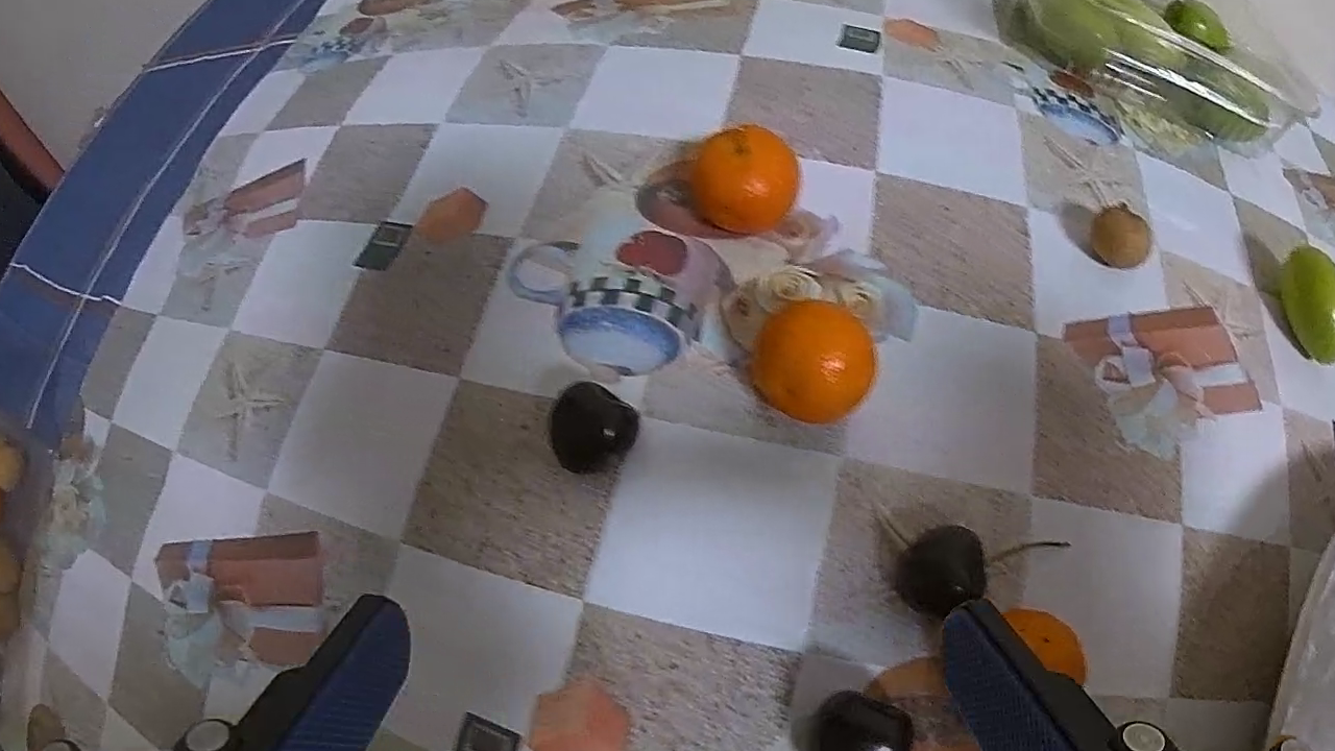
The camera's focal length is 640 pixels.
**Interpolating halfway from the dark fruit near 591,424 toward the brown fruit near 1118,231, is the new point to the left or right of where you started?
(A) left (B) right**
(B)

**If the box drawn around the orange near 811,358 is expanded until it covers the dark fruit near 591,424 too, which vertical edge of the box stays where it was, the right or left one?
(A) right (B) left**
(A)

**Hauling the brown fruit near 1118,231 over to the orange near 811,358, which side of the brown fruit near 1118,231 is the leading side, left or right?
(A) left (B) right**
(A)

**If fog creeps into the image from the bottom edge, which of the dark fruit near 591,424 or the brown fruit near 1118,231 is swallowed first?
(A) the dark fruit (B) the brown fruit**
(A)

